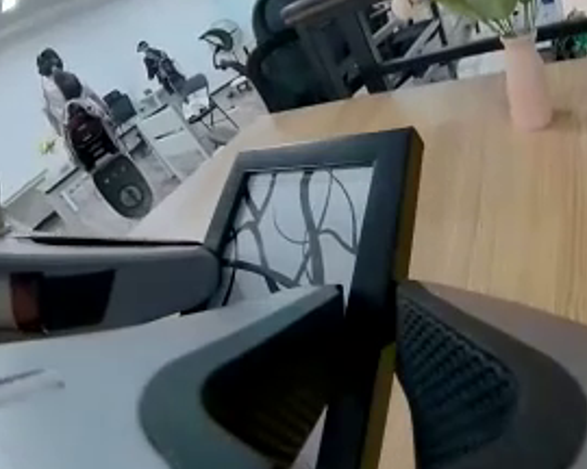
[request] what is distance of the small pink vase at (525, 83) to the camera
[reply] 0.300 meters.
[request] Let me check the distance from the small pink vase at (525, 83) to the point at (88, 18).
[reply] 6.052 meters.
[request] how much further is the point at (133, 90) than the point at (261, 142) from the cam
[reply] 4.243 meters.
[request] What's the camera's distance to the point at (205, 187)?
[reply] 0.730 meters.
